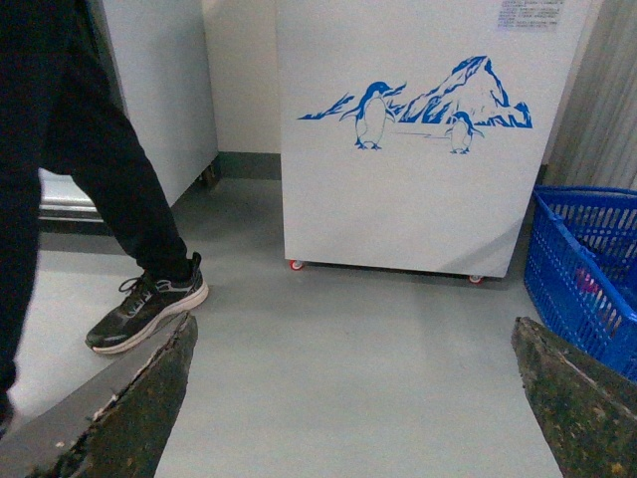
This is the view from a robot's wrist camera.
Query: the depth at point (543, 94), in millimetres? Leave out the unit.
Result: 702
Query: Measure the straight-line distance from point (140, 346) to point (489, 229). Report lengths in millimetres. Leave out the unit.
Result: 882
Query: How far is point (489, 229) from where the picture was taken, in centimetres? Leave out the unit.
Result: 86.1
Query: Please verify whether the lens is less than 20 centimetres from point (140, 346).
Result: yep
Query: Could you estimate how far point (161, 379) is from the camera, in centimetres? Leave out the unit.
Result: 8.2
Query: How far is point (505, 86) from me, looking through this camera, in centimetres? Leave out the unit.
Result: 70.3
